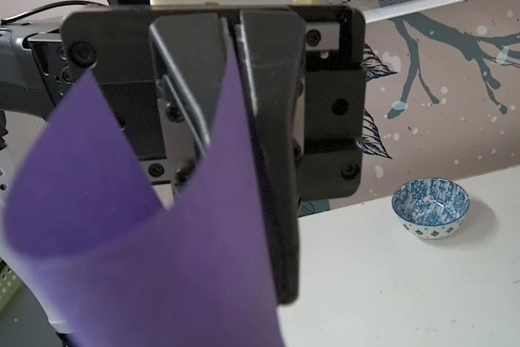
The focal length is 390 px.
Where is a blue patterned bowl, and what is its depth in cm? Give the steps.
Position in the image: (429, 201)
Endpoints: (403, 224), (461, 187)
Size in pixels = √((461 − 403)² + (224 − 187)²) = 69 px
Physical size ≈ 11.1 cm
Distance from the camera = focal length × physical size / size in pixels = 390 × 11.1 / 69 = 62.7 cm
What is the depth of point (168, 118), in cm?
12.1
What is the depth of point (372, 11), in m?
0.593
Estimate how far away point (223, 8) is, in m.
0.121
